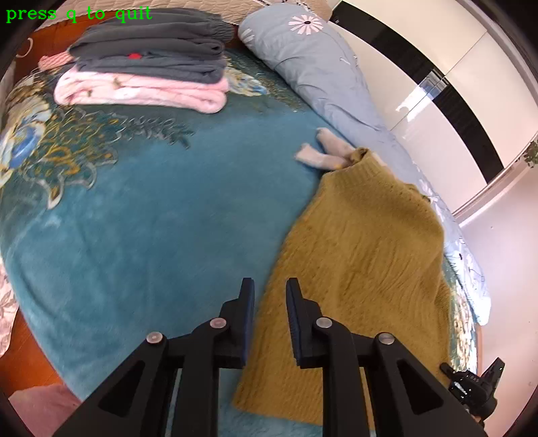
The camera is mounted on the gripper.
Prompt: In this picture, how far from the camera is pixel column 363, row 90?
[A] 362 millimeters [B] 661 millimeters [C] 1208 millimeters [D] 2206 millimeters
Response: B

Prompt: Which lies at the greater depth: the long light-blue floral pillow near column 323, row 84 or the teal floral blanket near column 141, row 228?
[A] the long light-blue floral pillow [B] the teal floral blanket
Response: A

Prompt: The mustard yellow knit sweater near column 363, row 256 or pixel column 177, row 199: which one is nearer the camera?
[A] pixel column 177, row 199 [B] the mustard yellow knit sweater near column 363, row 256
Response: A

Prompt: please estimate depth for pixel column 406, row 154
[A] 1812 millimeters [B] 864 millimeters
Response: B

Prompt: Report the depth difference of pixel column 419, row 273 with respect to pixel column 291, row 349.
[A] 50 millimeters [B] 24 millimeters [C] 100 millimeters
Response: C

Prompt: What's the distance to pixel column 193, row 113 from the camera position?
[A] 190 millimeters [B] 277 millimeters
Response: B

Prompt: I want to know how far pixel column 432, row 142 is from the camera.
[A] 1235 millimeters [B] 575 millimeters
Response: A

